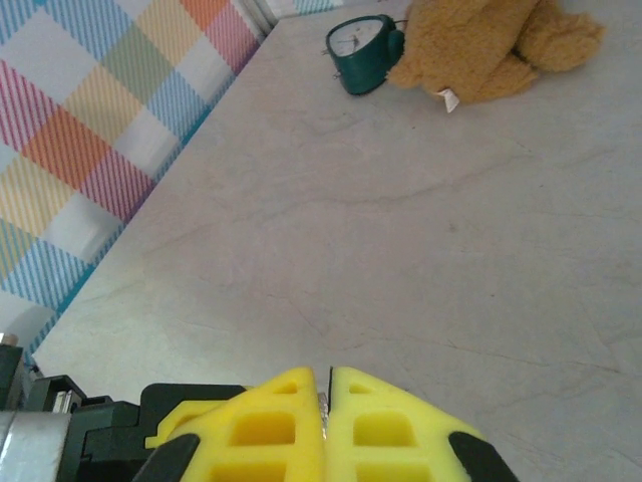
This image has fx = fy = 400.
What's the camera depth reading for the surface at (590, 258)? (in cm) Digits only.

27.7

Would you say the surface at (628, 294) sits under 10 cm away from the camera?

No

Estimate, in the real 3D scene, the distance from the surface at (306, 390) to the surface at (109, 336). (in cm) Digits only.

50.2

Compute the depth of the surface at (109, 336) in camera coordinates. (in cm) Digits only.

49.7

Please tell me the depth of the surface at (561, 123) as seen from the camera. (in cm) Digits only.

34.3

